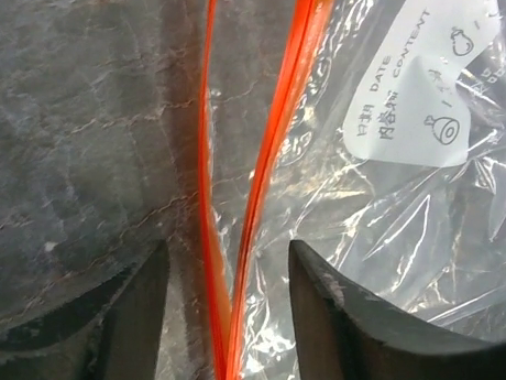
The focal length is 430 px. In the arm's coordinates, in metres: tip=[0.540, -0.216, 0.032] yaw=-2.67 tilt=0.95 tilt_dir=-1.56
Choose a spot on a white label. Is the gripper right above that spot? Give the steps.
White label: pixel (408, 116)
Spot straight below the gripper: (207, 242)
Error right in the picture ≈ 0.062 m
Error up in the picture ≈ 0.046 m
Picture right, in the arm's axes = (cos(yaw), sin(yaw)) = (cos(-2.67), sin(-2.67)) = (-0.891, -0.454)
Picture up, in the arm's axes = (-sin(yaw), cos(yaw)) = (0.454, -0.891)
Move = error right · picture right + error up · picture up = 0.062 · (-0.891, -0.454) + 0.046 · (0.454, -0.891) = (-0.034, -0.069) m
Goal = tip + move = (0.540, -0.216) + (-0.034, -0.069) = (0.506, -0.285) m
Distance to move = √((-0.034)² + (-0.069)²) = 0.077 m
Lined up (within 0.02 m)? 0.077 ≥ 0.02, so no
